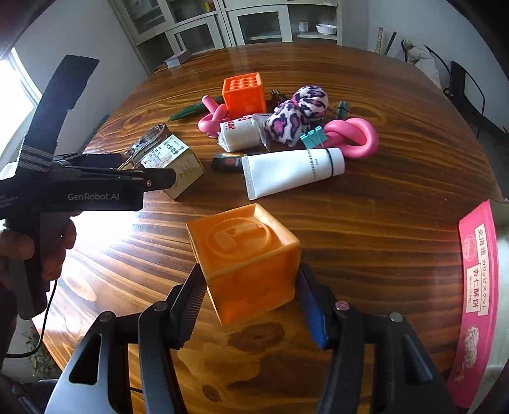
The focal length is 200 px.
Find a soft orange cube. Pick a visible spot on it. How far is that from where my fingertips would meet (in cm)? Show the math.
Where the fingertips would meet: pixel (251, 271), depth ≈ 12.9 cm
Soft orange cube: pixel (245, 255), depth ≈ 10.5 cm
Forward = object depth - fingertip depth = 10.5 - 12.9 = -2.4 cm
Right of the fingertips ≈ -0.4 cm
Down from the fingertips ≈ -1.6 cm
Straight-line distance = √(forward² + right² + down²) = √((-2.4)² + (-0.4)² + (-1.6)²) = 2.9 cm
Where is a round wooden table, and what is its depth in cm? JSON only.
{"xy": [398, 223], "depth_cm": 15.3}
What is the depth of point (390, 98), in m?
0.24
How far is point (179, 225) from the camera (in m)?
0.20
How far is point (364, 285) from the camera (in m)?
0.14
